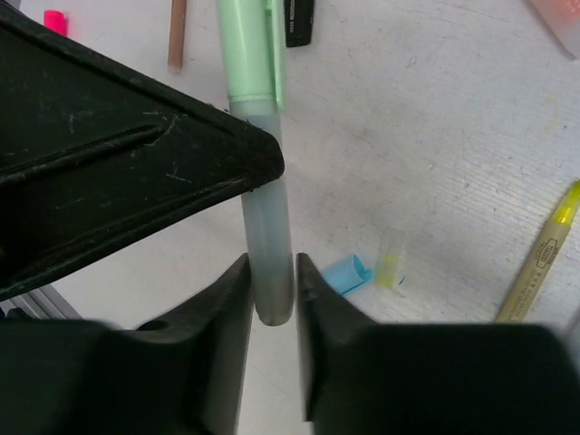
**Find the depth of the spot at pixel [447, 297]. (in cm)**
22.6 cm

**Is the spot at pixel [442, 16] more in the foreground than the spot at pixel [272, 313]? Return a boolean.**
false

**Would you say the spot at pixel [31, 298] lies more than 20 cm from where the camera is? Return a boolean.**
true

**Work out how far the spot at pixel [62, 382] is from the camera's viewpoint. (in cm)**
3.1 cm

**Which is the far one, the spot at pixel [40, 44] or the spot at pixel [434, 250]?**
the spot at pixel [434, 250]

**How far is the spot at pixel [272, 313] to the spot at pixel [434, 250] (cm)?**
14.3 cm

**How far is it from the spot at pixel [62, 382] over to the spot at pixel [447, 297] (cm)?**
23.1 cm

